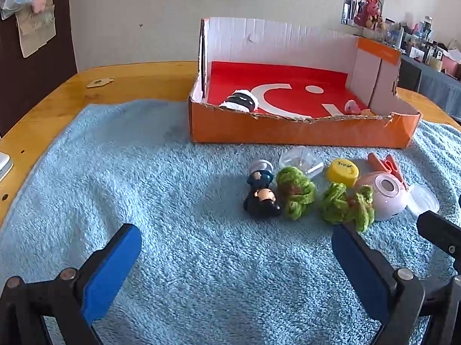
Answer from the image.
Prompt: Seen from the camera, which direction should I sweep my arm to get from the dark figurine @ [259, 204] over to the yellow cap @ [341, 170]: right or left?
A) right
B) left
Response: A

Prompt: From the viewpoint of someone facing the lens, which side is the yellow cap @ [341, 170] on when compared to the dark figurine, right or left?
A) left
B) right
Response: A

